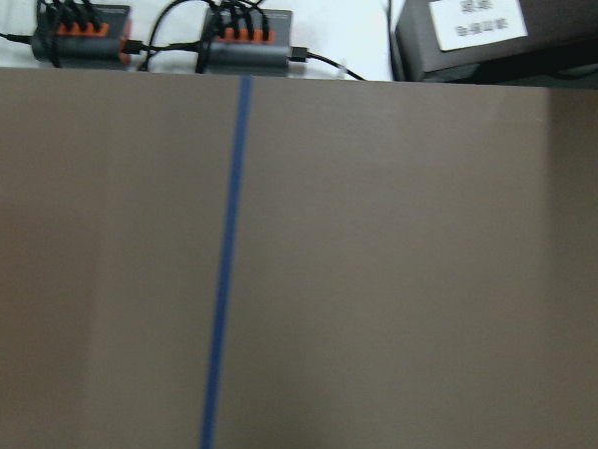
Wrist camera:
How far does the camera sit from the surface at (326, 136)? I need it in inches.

approximately 15.1 in

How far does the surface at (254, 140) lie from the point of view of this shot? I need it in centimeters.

approximately 38.5 cm

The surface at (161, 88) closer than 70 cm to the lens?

yes

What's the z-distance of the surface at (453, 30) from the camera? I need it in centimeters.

approximately 42.5 cm

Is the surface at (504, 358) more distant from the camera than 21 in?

no

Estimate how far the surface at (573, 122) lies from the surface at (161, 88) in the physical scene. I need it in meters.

approximately 0.345 m

